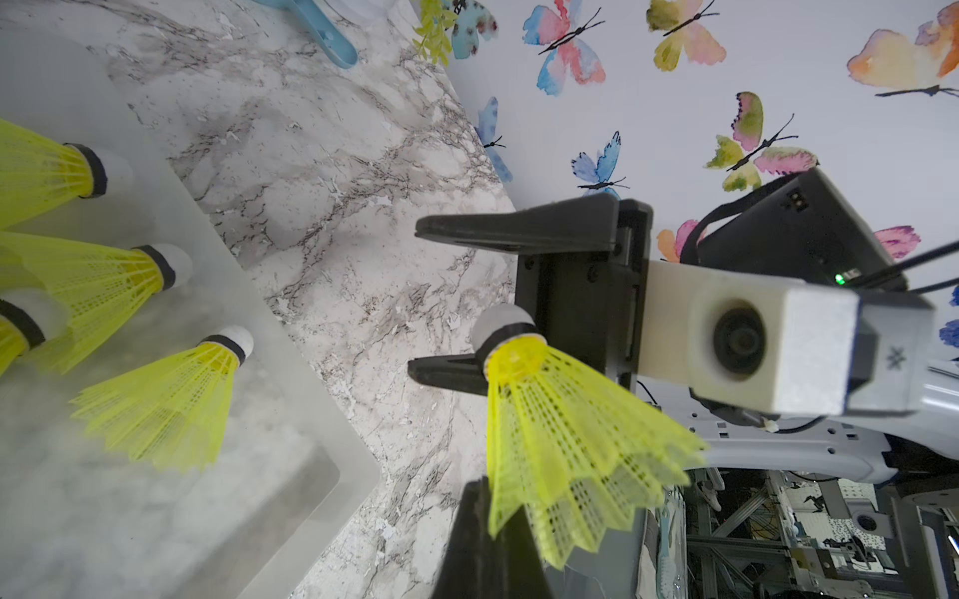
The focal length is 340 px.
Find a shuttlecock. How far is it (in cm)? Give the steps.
Position in the image: (158, 410)
Edges: (155, 361), (201, 467)
Size in the image = √((201 − 155)² + (467 − 361)²) = 116 px
True size ≈ 6.6 cm
Depth = focal length × true size / size in the image = 340 × 6.6 / 116 = 19.3 cm
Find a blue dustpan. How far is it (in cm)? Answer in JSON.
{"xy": [327, 36], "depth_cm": 34.2}
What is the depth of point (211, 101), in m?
0.27
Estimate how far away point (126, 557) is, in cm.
17.3
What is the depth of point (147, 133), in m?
0.23
